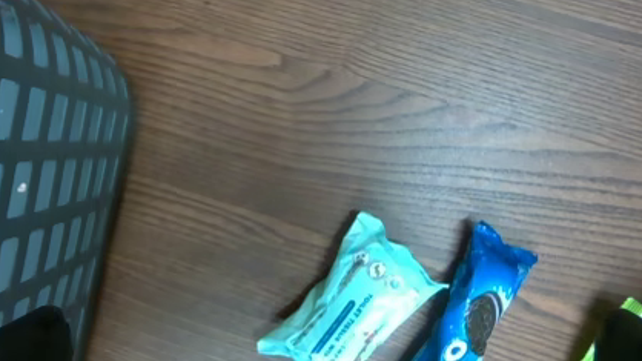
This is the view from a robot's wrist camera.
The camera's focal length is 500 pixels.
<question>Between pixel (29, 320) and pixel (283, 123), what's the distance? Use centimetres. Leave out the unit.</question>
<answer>31.5</answer>
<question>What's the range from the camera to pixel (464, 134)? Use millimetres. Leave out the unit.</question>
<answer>384</answer>
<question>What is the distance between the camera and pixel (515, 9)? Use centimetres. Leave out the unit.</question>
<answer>37.7</answer>
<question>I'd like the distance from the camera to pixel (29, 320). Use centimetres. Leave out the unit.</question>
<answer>8.4</answer>
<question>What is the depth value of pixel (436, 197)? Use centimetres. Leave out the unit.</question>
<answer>38.8</answer>
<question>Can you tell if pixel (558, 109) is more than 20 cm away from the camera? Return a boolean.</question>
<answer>True</answer>
